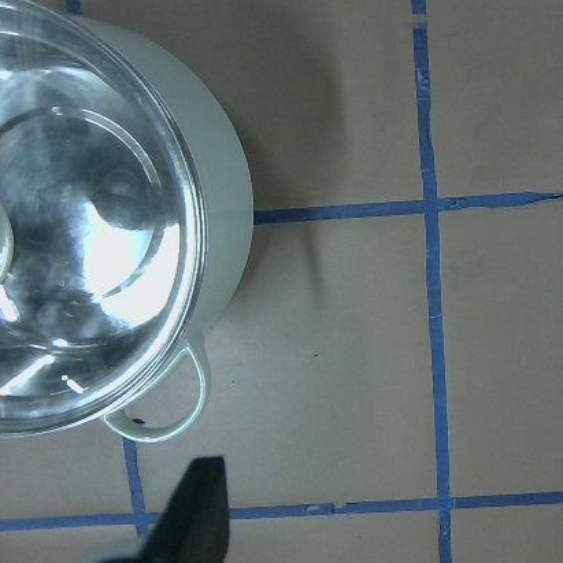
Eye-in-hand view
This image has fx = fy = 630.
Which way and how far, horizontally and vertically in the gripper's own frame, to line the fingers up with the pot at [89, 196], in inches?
7.9 in left, 2.4 in up
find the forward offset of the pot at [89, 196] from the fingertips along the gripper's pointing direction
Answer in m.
0.274 m
